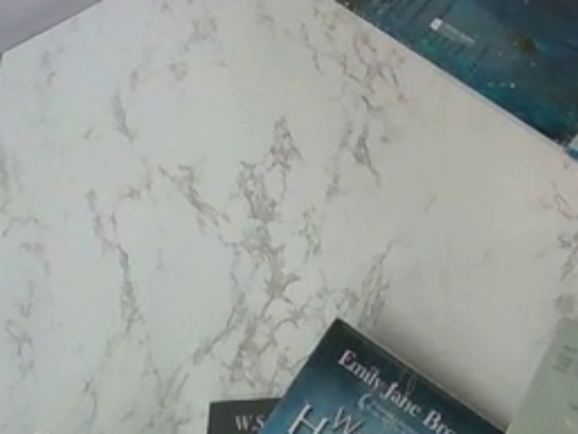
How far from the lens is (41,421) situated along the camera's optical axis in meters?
0.816

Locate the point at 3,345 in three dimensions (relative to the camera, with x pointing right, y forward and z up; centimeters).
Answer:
(-29.0, 89.5, -13.1)

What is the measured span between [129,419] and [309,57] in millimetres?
341

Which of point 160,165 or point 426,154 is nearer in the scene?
point 426,154

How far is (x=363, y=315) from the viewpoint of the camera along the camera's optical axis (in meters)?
0.630

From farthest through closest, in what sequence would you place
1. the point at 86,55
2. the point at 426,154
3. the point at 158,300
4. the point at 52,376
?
the point at 86,55
the point at 52,376
the point at 158,300
the point at 426,154

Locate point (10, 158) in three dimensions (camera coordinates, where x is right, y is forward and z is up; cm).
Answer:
(-30.7, 99.7, 6.2)

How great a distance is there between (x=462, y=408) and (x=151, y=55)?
51.7 cm

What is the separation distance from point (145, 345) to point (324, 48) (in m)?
0.294

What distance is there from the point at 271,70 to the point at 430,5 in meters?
0.398

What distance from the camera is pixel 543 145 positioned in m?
0.586

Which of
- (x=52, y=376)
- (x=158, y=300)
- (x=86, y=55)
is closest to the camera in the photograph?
(x=158, y=300)

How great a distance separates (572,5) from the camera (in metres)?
0.345

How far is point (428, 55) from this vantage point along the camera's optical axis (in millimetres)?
380

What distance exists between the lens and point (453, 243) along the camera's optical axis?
1.978 feet

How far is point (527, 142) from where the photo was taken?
0.595 metres

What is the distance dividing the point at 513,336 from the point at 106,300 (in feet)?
1.339

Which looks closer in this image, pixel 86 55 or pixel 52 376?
pixel 52 376

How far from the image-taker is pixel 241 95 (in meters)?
0.790

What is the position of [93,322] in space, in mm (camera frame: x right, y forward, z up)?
(-181, 816, -99)

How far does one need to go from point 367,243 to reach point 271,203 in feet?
0.358

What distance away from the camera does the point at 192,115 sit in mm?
824
